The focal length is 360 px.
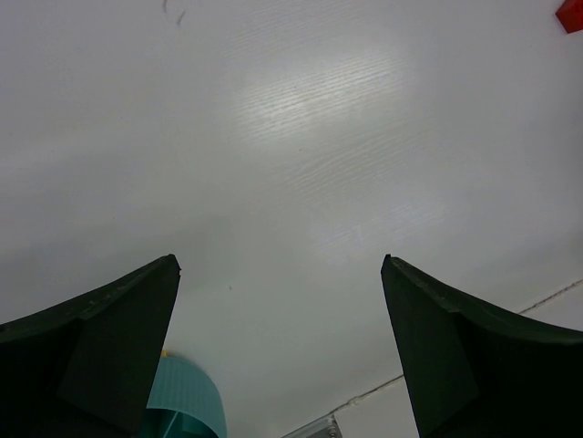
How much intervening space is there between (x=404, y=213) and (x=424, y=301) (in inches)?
12.78

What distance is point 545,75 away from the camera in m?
0.423

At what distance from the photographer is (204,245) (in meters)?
0.361

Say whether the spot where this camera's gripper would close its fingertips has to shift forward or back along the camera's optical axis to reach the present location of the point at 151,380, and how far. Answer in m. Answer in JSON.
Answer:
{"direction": "back", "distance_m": 0.026}

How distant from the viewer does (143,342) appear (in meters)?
0.115

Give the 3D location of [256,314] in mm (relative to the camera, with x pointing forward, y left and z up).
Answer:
(391, 42, -104)

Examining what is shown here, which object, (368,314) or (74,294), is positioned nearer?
(74,294)

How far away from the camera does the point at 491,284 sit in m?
0.468

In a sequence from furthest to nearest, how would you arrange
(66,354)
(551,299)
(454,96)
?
(551,299), (454,96), (66,354)

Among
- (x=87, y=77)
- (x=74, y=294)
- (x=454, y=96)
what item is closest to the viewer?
(x=87, y=77)

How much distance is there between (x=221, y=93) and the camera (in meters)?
0.335

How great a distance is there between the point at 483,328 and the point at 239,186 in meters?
0.305

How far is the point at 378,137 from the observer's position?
38.4cm

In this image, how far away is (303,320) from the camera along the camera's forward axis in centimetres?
40.8

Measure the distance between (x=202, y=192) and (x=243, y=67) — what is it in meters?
0.124

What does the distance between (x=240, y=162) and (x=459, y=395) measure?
0.302 m

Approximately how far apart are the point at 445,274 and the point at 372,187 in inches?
6.11

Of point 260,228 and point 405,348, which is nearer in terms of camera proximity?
point 405,348

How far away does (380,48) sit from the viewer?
36.5 cm

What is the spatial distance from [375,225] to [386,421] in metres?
0.265

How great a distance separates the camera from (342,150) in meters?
0.377

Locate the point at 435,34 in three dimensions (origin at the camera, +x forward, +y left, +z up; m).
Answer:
(0.377, -0.150, 0.197)

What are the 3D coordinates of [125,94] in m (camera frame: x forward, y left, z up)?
(0.315, 0.151, 0.111)

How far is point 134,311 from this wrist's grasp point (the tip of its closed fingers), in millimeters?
59

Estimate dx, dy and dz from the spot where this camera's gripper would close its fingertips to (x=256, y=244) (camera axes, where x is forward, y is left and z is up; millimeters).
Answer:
(225, 34, -7)

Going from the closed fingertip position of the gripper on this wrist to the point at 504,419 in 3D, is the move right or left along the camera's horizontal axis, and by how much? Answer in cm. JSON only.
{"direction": "right", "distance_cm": 4.7}

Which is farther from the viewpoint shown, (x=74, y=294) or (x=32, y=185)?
(x=74, y=294)
